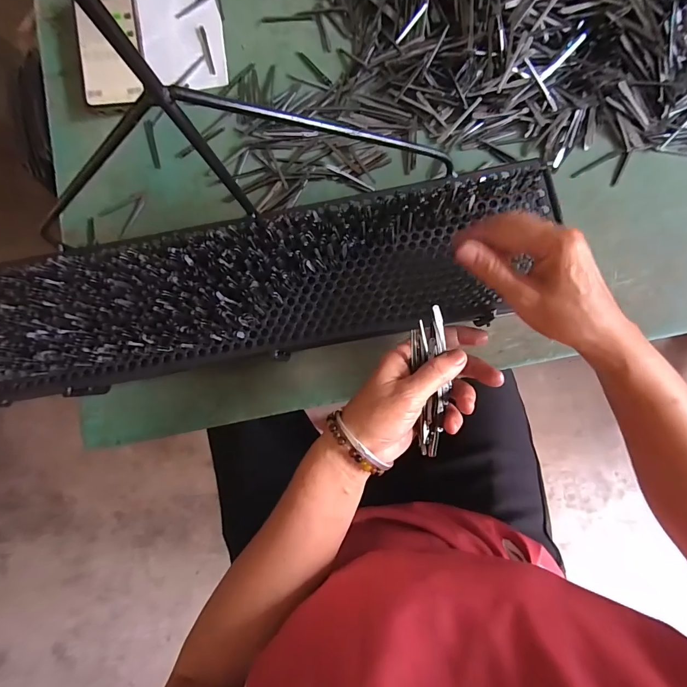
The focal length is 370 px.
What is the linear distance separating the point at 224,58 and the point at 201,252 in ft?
0.99

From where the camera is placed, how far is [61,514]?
1079 mm

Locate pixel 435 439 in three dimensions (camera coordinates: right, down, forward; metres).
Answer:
(0.074, 0.076, 0.295)

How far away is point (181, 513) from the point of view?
109.9 cm

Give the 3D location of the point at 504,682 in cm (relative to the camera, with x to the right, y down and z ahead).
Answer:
(8.6, 17.9, 19.8)

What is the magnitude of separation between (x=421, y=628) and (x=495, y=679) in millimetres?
43

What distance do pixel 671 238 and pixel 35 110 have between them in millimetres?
791

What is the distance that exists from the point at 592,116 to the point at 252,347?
46.9 cm

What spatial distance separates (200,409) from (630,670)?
1.340 feet

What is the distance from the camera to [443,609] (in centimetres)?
23.3

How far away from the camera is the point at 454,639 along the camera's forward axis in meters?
0.22

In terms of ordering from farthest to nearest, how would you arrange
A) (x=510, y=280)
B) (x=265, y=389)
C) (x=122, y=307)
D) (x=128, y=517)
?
(x=128, y=517) → (x=265, y=389) → (x=122, y=307) → (x=510, y=280)

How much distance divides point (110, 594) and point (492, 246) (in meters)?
1.35

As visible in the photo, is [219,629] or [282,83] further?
[282,83]

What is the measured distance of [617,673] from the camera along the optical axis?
0.19 meters

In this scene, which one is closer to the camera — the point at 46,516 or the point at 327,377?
the point at 327,377

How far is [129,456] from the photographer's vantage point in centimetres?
103.9

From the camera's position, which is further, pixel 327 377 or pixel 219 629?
pixel 327 377

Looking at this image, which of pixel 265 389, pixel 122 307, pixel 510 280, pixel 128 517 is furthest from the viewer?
pixel 128 517

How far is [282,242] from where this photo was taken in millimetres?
356

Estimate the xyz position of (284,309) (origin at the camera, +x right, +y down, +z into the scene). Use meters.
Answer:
(-0.057, -0.034, 0.368)

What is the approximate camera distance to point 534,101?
1.362 ft

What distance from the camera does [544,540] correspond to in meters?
0.42
